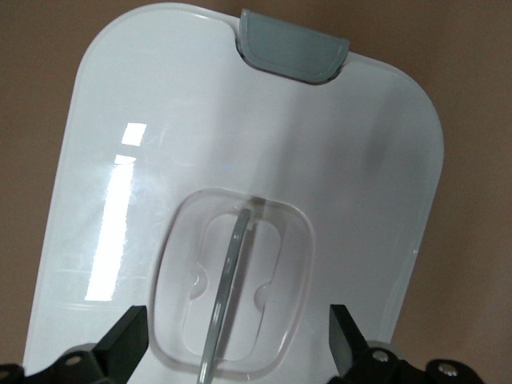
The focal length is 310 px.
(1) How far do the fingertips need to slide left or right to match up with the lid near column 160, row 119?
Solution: Left: 6 centimeters.
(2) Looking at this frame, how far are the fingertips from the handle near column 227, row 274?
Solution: Approximately 6 centimeters.
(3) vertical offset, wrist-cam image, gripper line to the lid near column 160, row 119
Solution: Up: 11 centimeters.
